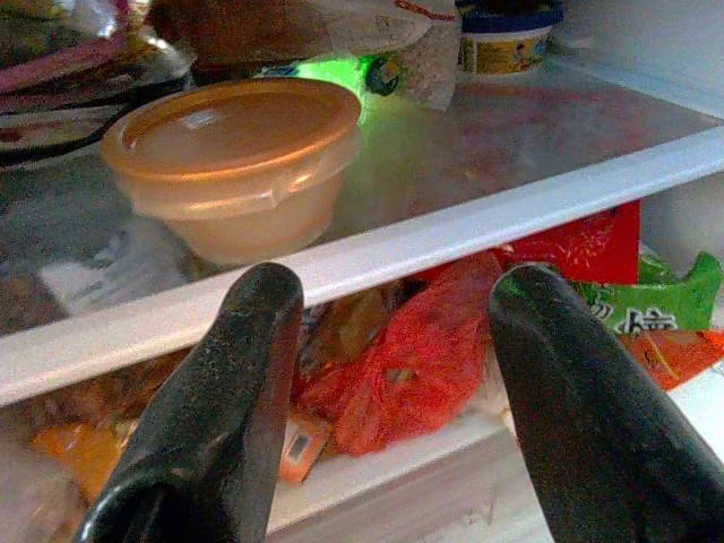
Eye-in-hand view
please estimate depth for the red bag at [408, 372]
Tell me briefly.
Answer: Its depth is about 33.9cm.
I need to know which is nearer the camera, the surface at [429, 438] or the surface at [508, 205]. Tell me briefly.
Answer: The surface at [508, 205], by the look of it.
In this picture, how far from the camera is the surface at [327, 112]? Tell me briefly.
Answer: It's 26.0cm away.
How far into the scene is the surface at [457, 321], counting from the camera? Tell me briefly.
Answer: Approximately 33.6cm.
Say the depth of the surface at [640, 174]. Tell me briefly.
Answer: Somewhere near 28.9cm.
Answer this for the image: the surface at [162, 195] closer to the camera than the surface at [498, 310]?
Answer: No.
